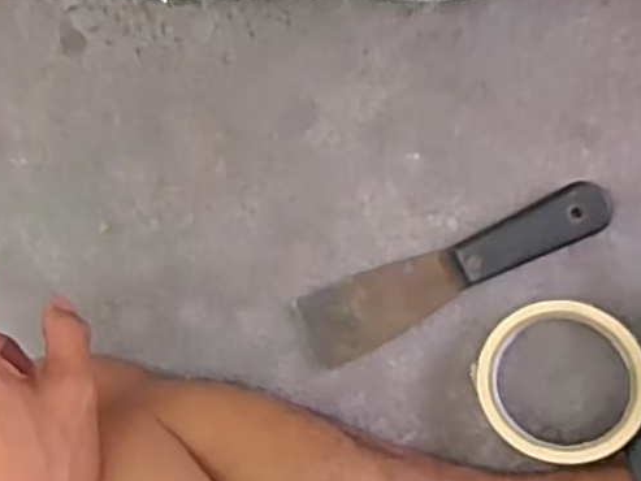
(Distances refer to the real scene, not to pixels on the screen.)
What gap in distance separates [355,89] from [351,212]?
0.253ft

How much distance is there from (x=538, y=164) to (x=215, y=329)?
0.747 feet

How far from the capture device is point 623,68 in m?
0.52

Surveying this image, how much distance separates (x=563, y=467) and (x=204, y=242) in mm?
259

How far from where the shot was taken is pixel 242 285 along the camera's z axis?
20.80 inches

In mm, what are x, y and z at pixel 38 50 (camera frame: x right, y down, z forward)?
(-181, -122, 522)

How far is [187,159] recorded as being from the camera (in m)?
0.53

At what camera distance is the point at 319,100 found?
52.3 cm

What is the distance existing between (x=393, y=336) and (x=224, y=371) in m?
0.11

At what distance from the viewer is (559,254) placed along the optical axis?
0.53 m

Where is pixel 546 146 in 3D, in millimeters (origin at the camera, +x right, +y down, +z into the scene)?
(138, -58, 523)

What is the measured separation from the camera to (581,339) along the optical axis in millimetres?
524

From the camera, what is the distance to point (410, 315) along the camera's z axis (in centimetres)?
52.6

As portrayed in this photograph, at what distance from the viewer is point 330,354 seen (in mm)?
524

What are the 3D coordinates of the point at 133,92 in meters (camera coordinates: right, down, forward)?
(-0.119, -0.094, 0.523)

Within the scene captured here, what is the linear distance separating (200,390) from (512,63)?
0.27 m

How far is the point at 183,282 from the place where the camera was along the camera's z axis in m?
0.53

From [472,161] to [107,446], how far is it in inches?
11.02

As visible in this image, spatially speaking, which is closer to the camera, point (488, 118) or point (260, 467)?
point (260, 467)
